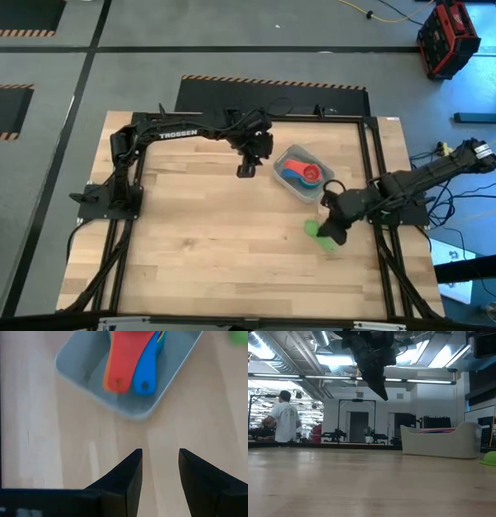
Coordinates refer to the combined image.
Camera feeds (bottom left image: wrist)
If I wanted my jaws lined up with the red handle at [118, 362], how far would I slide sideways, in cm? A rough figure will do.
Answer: 4 cm to the left.
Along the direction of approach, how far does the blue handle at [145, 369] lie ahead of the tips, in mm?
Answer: 133 mm.
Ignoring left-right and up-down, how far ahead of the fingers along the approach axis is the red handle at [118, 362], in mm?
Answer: 134 mm.
